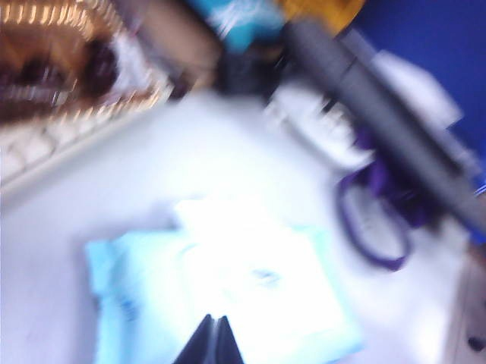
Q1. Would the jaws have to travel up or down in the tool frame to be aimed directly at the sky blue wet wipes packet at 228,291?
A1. down

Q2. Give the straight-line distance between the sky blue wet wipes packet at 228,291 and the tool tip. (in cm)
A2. 14.9

